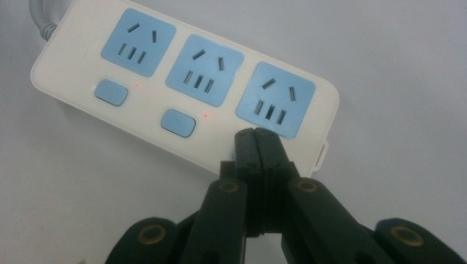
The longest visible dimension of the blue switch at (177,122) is 1.8 cm.
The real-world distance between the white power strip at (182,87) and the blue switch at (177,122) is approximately 2.0 cm.
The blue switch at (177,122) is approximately 1.2 cm in width.
